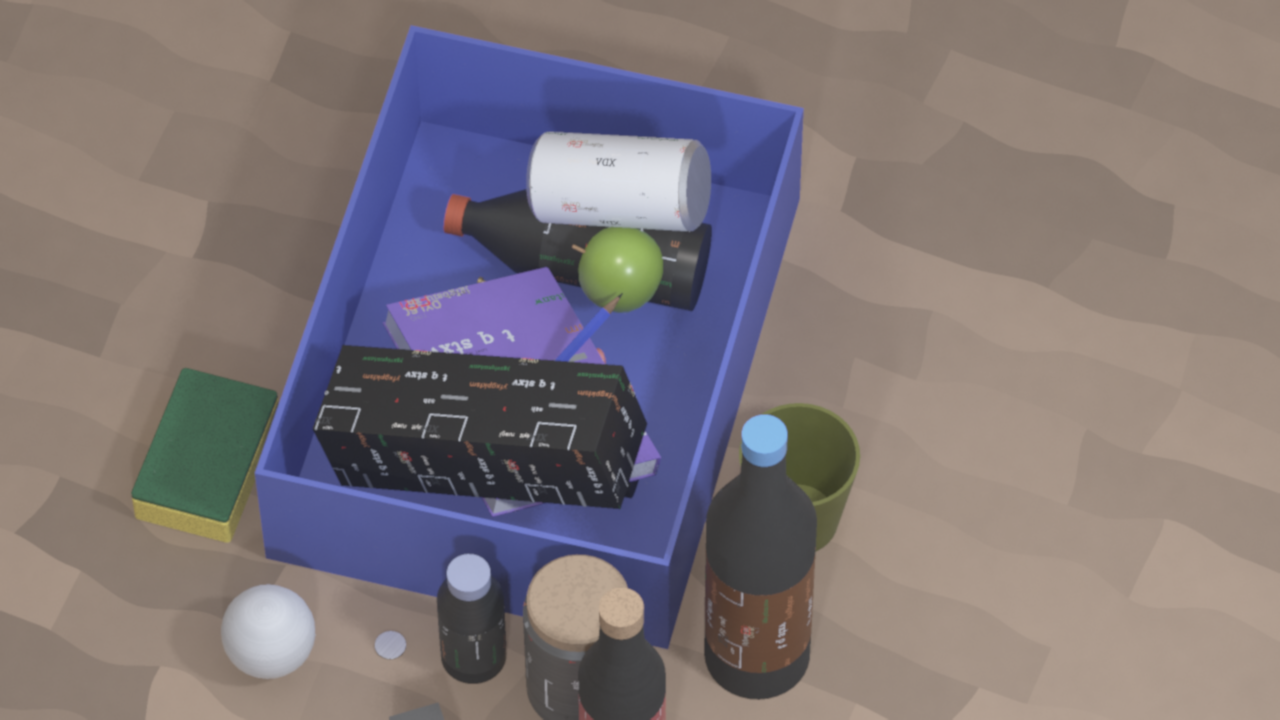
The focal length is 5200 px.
From the camera's point of view, is the can @ (619, 181) more than 22 ft away?
(1) Yes (2) No
-> (2) No
Give the 3D distance separating the bottle @ (759, 571) and the box @ (481, 426).
(1) 0.7 ft (2) 1.8 ft (3) 1.1 ft (4) 0.5 ft
-> (1) 0.7 ft
Give the depth of the bottle @ (759, 571) relative to the camera.
(1) 11.6 ft (2) 18.5 ft (3) 29.5 ft
-> (1) 11.6 ft
Tell me if point (481, 156) is nearer to the camera than 5 ft.
(1) Yes (2) No
-> (2) No
